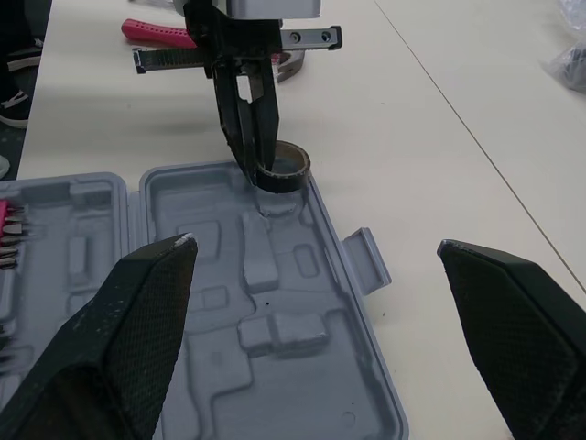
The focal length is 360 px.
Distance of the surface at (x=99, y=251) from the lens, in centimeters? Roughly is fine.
22
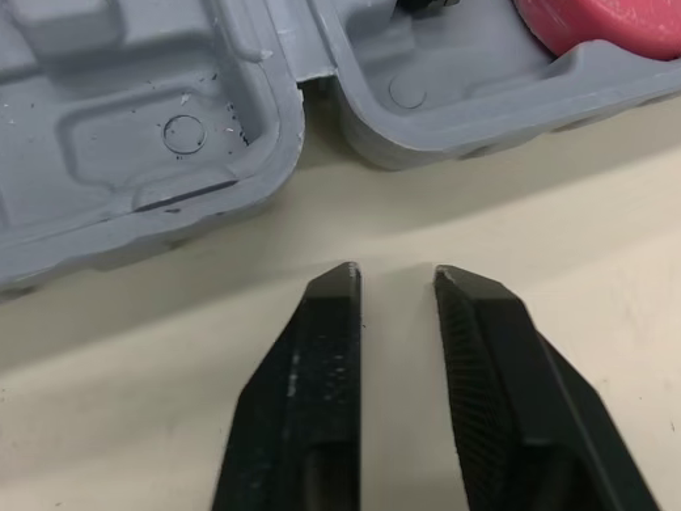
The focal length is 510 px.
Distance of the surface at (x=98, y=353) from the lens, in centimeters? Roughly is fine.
10
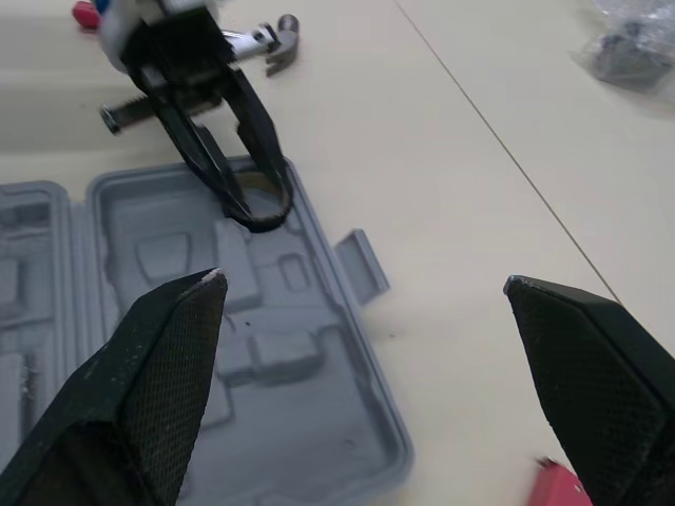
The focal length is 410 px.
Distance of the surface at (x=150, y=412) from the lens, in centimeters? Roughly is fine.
6
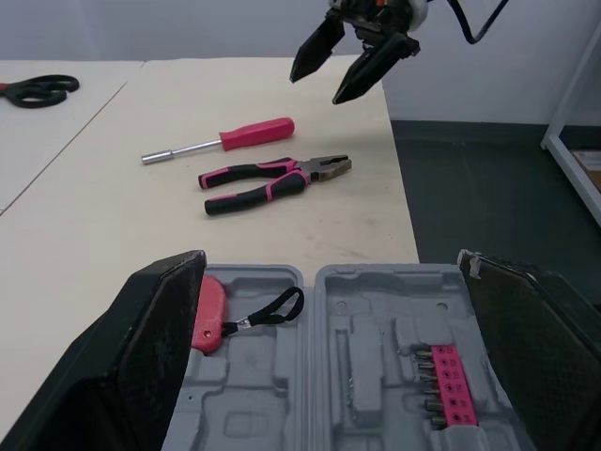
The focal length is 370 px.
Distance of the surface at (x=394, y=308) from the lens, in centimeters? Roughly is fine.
26
